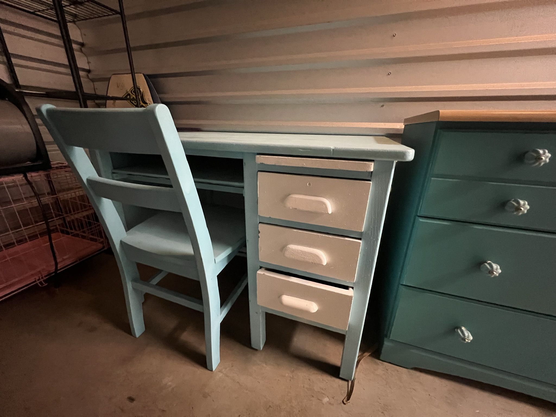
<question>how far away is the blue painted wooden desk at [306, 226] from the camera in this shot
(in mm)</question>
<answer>858</answer>
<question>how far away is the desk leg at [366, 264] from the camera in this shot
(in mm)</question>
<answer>844</answer>
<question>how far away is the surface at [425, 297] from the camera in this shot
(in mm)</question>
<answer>943</answer>
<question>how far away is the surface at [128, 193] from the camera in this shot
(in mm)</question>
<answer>819</answer>
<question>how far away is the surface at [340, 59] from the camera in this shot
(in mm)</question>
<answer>1210</answer>
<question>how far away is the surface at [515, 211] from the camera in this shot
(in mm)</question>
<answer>769</answer>
